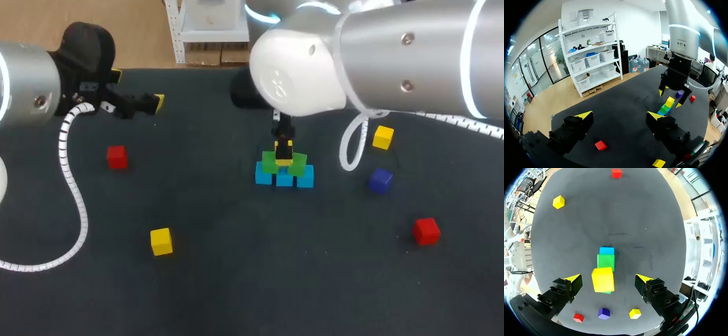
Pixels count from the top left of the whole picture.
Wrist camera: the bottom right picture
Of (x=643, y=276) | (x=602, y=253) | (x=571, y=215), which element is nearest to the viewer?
(x=643, y=276)

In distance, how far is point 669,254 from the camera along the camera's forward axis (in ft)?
0.62

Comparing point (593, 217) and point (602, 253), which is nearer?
point (602, 253)

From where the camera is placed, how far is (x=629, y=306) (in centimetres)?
19.5

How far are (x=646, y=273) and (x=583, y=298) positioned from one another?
0.689 ft

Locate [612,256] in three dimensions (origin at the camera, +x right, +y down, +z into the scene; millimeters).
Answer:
(2, 11, 127)

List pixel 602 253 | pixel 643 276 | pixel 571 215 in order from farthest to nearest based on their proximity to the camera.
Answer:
pixel 571 215 → pixel 602 253 → pixel 643 276

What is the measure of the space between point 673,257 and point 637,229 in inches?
6.59

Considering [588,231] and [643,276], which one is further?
[588,231]

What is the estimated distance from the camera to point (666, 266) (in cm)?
19.0

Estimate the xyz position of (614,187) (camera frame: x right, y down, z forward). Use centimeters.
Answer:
(1.0, -19.7, 17.3)

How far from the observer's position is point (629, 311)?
0.20 metres

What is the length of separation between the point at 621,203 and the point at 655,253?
17.2cm

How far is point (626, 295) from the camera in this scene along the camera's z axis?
0.19m

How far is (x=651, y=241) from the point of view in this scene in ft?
0.61

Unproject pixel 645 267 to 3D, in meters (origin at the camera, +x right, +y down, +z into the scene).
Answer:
(0.097, 0.049, 0.188)

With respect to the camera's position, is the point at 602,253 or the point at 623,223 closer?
the point at 602,253

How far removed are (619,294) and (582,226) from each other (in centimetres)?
22.2

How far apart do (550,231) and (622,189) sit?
267 millimetres

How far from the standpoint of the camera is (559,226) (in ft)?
0.58

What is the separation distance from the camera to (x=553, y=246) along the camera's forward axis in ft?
0.58

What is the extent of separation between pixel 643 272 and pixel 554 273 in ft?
0.91

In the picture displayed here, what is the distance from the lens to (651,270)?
0.19 meters
